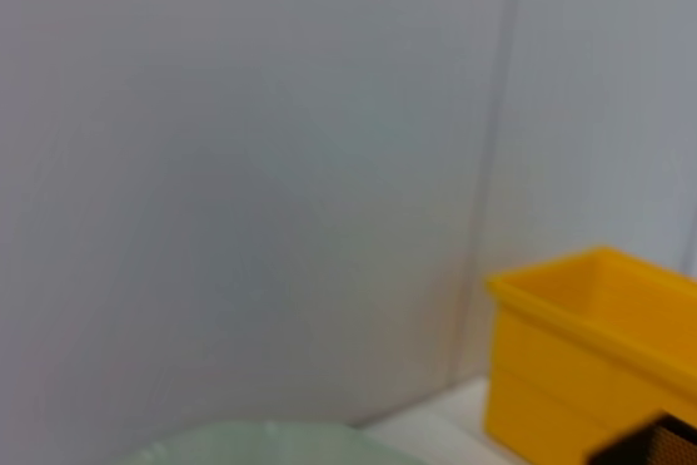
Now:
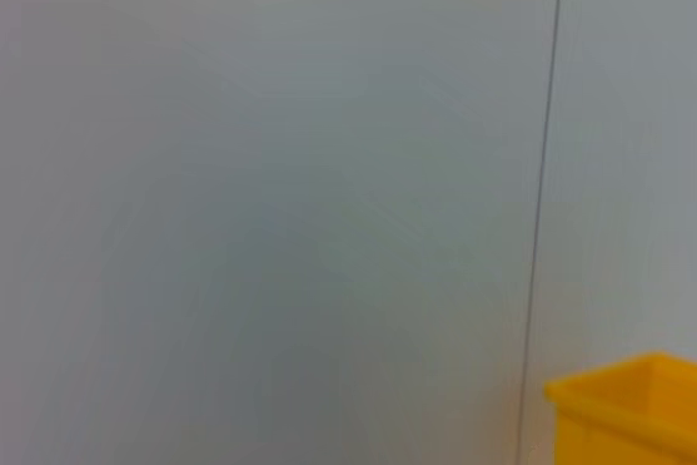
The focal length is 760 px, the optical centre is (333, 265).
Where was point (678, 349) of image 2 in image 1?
[631, 237]
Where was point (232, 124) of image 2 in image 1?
out of view
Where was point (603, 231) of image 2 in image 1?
[569, 116]
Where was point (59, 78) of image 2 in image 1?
out of view
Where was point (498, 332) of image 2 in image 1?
[448, 222]
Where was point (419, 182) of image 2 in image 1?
[372, 58]
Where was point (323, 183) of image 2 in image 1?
[260, 57]
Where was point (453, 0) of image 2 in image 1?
out of view
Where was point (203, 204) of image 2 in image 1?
[116, 78]
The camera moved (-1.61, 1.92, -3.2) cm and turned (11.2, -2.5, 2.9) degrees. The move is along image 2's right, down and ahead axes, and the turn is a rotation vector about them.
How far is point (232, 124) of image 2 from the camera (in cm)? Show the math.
In image 1: out of view, so can't triangulate
Depth ≈ 36.1 cm
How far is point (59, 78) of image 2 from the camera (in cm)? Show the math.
In image 1: out of view, so can't triangulate
Depth ≈ 30.8 cm
